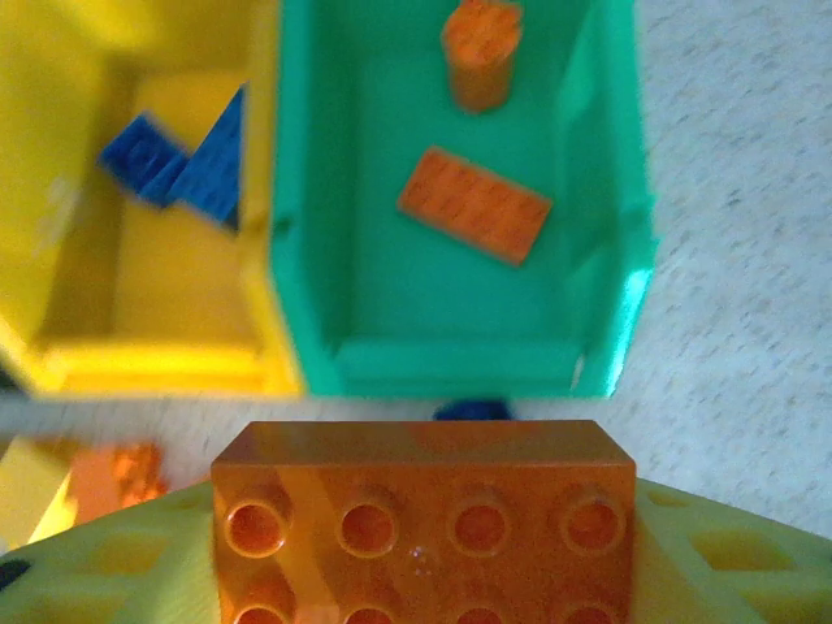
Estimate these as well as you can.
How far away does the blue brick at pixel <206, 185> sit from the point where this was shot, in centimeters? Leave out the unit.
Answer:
23.4
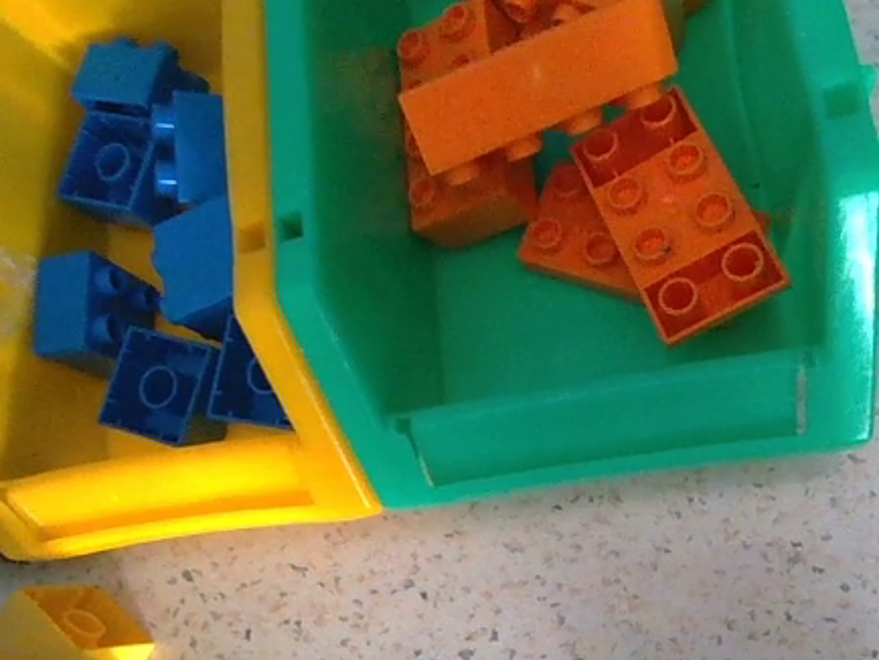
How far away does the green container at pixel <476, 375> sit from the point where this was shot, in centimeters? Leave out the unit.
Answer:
23.2
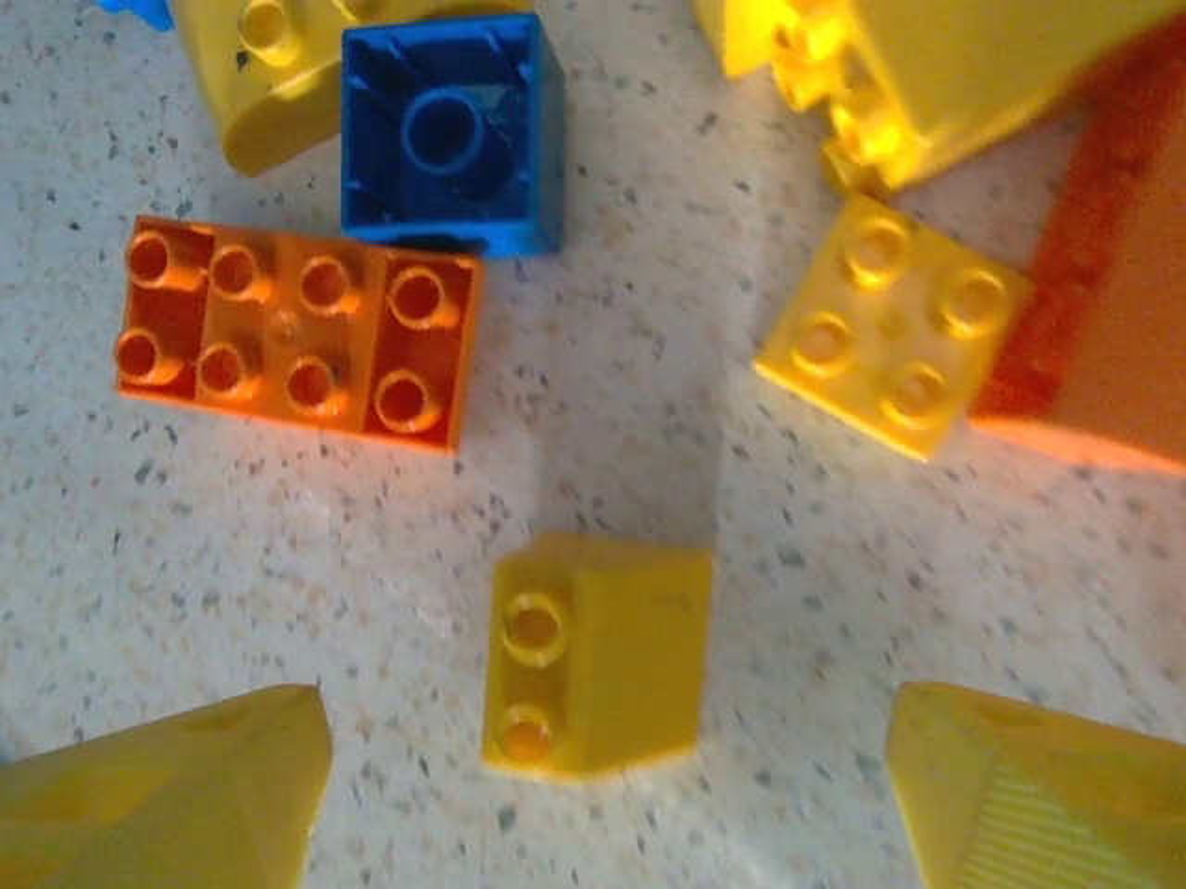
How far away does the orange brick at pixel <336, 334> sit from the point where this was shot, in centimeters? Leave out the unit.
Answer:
11.8
